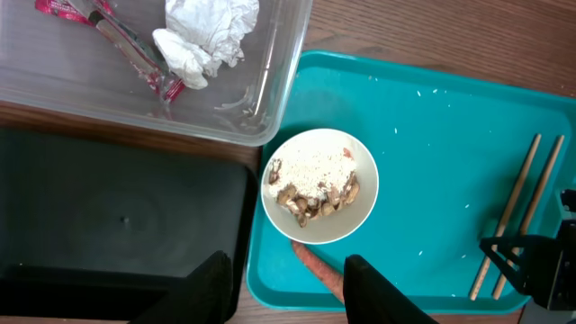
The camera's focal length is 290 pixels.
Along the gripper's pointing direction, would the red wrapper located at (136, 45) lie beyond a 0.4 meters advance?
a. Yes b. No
b.
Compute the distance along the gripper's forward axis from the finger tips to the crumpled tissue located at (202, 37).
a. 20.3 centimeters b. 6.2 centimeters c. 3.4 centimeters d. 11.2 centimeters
a.
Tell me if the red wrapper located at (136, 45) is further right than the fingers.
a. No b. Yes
a.
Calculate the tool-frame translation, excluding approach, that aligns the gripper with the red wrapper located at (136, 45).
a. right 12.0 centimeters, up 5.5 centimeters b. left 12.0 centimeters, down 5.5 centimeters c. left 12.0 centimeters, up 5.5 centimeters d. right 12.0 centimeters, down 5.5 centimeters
c.
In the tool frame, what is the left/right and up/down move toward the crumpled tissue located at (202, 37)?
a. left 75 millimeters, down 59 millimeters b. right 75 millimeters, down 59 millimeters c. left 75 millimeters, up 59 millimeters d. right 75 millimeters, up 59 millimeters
c.
